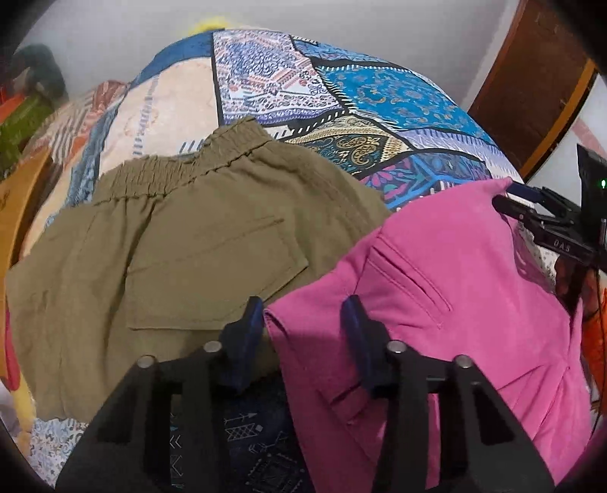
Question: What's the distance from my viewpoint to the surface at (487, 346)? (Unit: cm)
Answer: About 9.2 cm

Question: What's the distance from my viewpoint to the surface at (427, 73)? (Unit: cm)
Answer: About 121.2 cm

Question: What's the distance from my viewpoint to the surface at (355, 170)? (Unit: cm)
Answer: About 17.1 cm

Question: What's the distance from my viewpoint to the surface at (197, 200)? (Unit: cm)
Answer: About 15.4 cm

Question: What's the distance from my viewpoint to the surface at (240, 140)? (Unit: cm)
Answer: About 17.7 cm

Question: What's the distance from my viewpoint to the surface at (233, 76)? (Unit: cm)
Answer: About 26.9 cm

